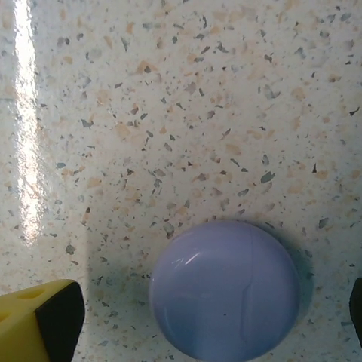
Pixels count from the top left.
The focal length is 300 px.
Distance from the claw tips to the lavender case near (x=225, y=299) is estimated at 5 millimetres.
